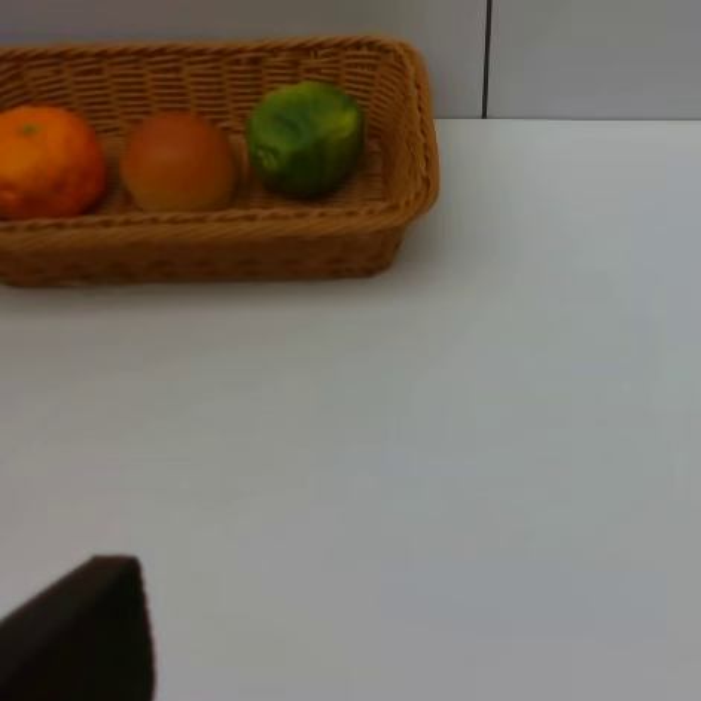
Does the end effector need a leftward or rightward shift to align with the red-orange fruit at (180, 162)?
Left.
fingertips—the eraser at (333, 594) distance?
I don't see any eraser in this image.
